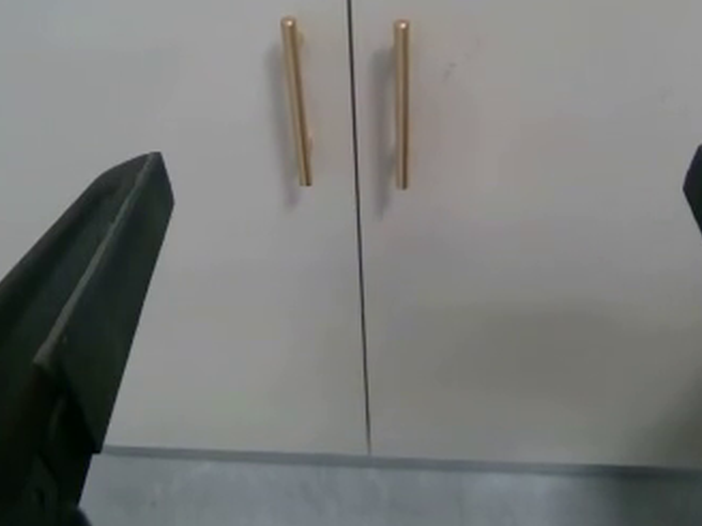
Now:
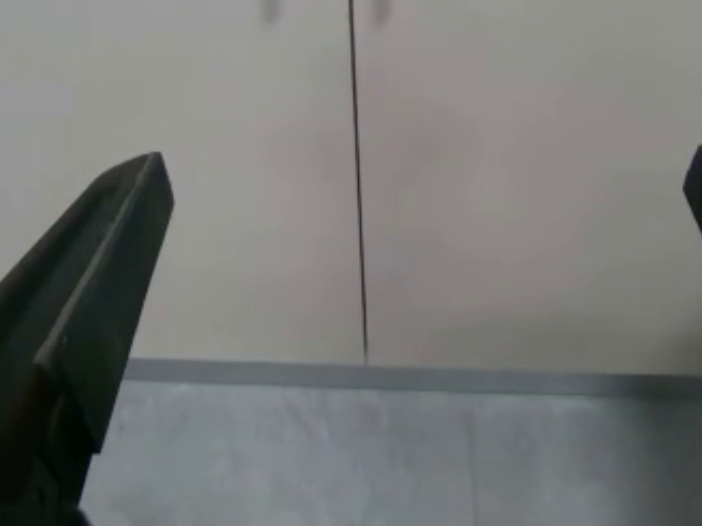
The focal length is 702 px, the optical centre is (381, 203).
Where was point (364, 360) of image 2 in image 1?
[367, 450]
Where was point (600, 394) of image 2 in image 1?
[577, 473]
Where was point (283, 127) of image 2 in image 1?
[300, 281]
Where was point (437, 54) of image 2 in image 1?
[429, 232]
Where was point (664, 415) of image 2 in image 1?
[633, 492]
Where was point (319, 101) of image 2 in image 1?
[331, 263]
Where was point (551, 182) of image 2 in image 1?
[526, 322]
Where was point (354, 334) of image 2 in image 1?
[359, 431]
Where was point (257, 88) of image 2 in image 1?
[279, 253]
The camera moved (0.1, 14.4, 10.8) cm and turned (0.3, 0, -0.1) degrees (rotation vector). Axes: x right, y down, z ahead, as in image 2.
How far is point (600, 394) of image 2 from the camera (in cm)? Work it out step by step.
In image 1: (577, 473)
Lens distortion: small
With the camera's turn undone = (577, 473) rotated by (-0.3, 0, 0.1) degrees = (577, 478)
Disparity in y = 478 - 394 = 84 px
Pixels from centre = 478 - 203 = 275 px
Depth = (focal length * move down - pixels from centre * move ahead) / disparity = (702 * 14.4 - 275 * 10.8) / 84 = (10108.8 - 2970) / 84 = 7138.8 / 84 = 85.0 cm
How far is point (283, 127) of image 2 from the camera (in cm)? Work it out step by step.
In image 1: (300, 281)
Lens distortion: small
With the camera's turn undone = (300, 281) rotated by (-0.3, 0, 0.1) degrees = (300, 285)
Disparity in y = 285 - 127 = 158 px
Pixels from centre = 285 - 203 = 82 px
Depth = (focal length * move down - pixels from centre * move ahead) / disparity = (702 * 14.4 - 82 * 10.8) / 158 = (10108.8 - 885.6) / 158 = 9223.2 / 158 = 58.4 cm
